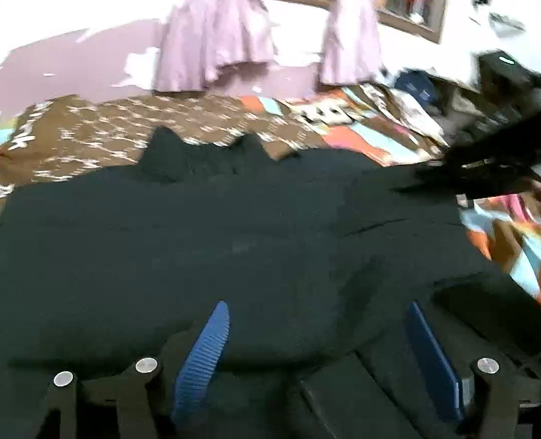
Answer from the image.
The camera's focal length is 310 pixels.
distance camera the bed seen at (x=77, y=126)
Measure in inches.
Answer: 26.9 inches.
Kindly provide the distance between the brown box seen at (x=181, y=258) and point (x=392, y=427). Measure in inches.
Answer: Brown box not found.
